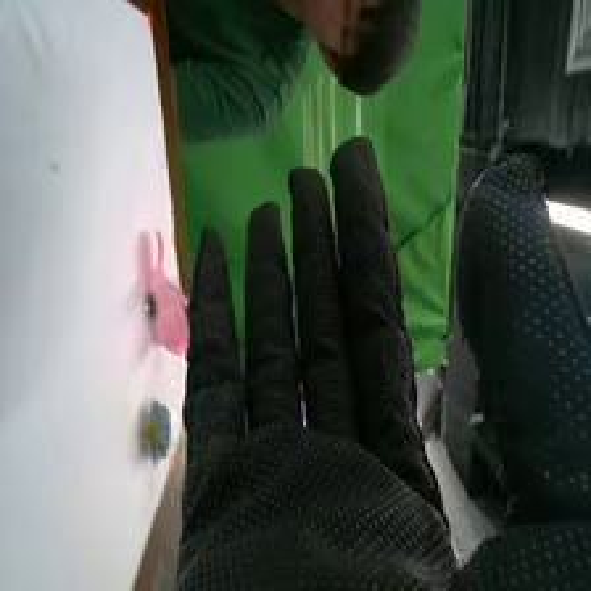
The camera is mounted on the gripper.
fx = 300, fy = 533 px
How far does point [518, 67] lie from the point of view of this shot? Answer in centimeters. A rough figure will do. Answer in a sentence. Measured from the camera, point [518, 67] is 208 cm away.
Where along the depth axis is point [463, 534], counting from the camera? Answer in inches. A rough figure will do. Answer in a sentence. Point [463, 534] is at a depth of 97 in.
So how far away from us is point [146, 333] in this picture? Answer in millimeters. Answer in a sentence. Point [146, 333] appears at a camera distance of 312 mm.
